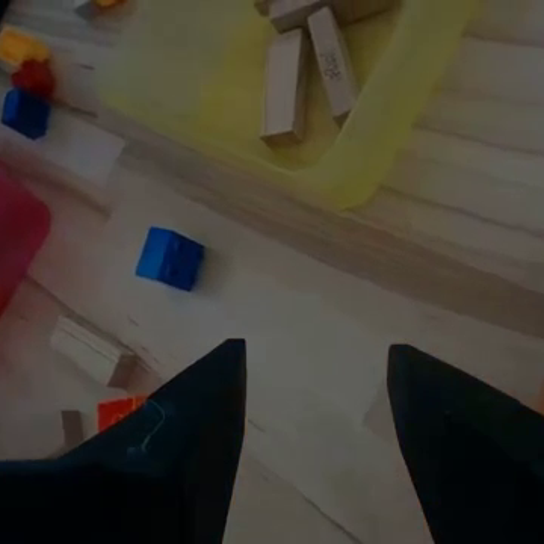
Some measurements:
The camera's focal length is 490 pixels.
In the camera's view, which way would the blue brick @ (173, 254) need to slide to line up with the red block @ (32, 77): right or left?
left

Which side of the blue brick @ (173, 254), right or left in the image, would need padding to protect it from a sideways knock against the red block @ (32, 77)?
left

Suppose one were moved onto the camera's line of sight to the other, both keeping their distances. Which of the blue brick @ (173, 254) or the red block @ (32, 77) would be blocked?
the red block

